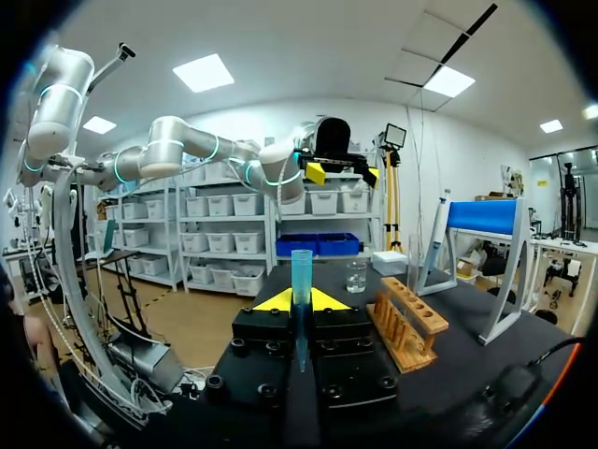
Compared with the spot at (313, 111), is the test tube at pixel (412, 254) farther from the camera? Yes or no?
no

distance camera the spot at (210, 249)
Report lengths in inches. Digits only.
82.0

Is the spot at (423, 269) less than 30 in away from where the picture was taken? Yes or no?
yes

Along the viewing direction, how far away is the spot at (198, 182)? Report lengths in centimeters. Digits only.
205.7

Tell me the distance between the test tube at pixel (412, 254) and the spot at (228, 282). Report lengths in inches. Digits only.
83.8

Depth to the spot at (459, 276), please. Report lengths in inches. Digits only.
65.0

